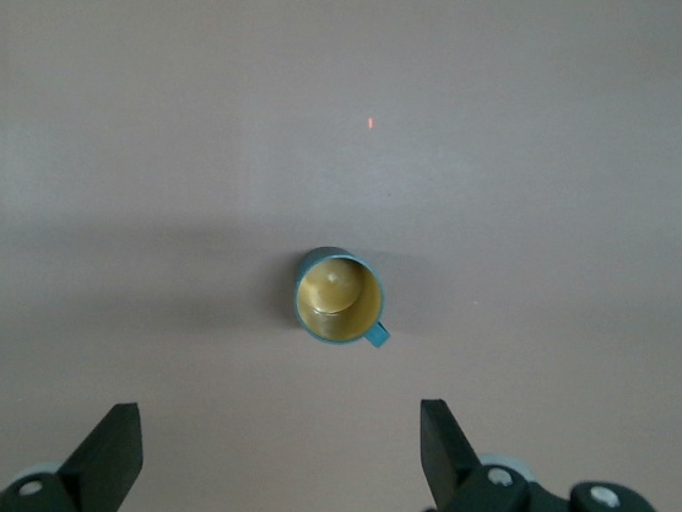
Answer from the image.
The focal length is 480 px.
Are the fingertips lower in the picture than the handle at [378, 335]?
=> yes
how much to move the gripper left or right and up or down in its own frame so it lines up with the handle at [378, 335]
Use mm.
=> right 76 millimeters and down 66 millimeters
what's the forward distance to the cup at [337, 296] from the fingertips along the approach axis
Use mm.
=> 354 millimeters
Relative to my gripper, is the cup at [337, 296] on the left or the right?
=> right
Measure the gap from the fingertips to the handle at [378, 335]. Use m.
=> 0.294 meters
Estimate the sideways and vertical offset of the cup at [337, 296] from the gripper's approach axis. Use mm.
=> right 42 millimeters and down 47 millimeters
